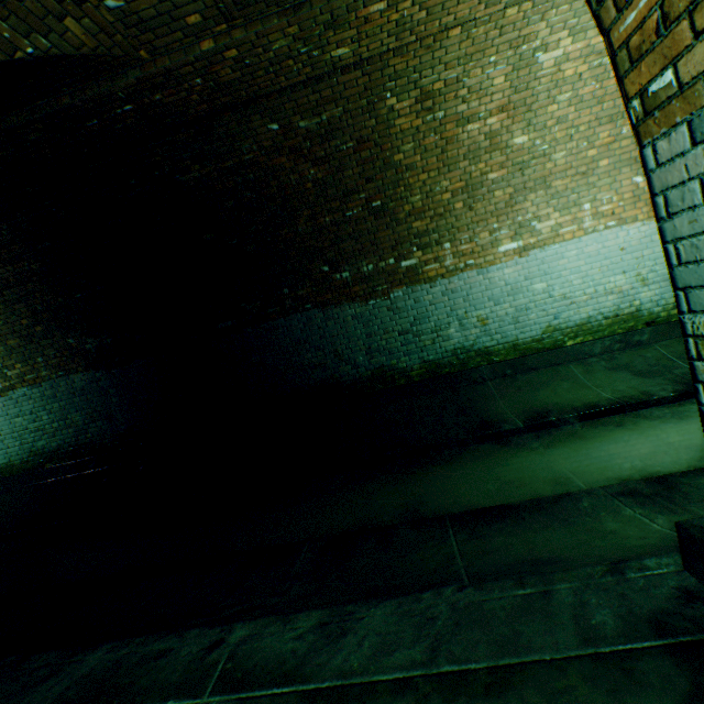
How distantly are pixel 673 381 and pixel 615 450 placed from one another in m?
1.95

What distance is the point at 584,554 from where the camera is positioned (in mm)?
2018

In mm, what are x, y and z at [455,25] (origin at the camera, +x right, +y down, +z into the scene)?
(1116, -3502, 3779)

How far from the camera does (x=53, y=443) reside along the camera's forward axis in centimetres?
698

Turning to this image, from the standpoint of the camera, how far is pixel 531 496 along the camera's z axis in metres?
3.21

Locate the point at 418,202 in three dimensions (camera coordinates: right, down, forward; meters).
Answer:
(1.06, -2.37, 5.59)

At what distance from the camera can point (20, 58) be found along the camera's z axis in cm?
278

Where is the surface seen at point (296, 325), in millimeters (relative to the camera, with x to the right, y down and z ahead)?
(-979, -475, 6203)

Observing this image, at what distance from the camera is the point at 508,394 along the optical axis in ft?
17.8

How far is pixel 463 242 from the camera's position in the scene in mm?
5738

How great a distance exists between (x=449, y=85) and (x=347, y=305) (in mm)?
3326

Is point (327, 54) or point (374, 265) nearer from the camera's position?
point (327, 54)

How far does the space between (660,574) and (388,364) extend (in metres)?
4.66

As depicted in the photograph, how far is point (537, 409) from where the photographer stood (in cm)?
488

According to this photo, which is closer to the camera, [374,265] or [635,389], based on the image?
[635,389]

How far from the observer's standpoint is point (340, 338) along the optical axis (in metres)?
6.16

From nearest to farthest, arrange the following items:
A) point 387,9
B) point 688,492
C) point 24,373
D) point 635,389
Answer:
point 688,492 → point 387,9 → point 635,389 → point 24,373

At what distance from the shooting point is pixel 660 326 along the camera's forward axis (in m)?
5.51

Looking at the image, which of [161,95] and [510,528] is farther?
[161,95]

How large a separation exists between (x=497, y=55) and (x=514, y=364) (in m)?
4.21

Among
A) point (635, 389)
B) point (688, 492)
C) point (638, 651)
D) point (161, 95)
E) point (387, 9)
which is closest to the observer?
point (638, 651)

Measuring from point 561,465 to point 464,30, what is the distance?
4.88 metres

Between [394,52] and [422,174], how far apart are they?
1628 mm
